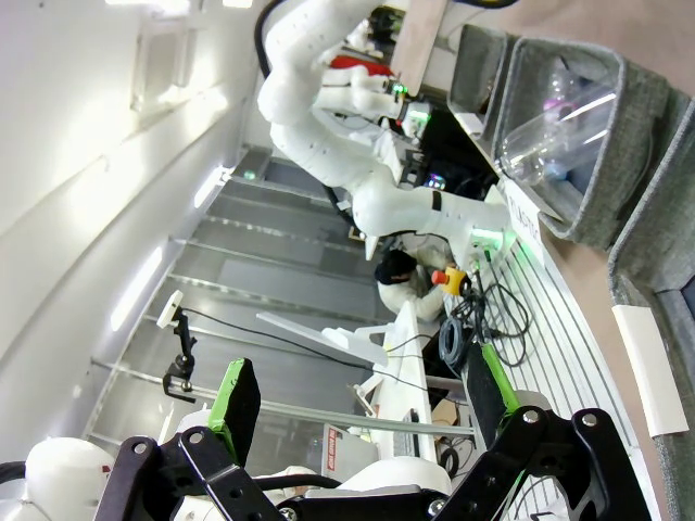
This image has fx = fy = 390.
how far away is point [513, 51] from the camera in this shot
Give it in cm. 51.4 centimeters
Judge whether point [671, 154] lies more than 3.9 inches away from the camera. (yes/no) yes
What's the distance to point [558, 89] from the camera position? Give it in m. 0.518 meters
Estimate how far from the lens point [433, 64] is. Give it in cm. 173.9 centimeters
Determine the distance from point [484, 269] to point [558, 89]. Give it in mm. 569 millimeters
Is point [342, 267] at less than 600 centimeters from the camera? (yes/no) yes
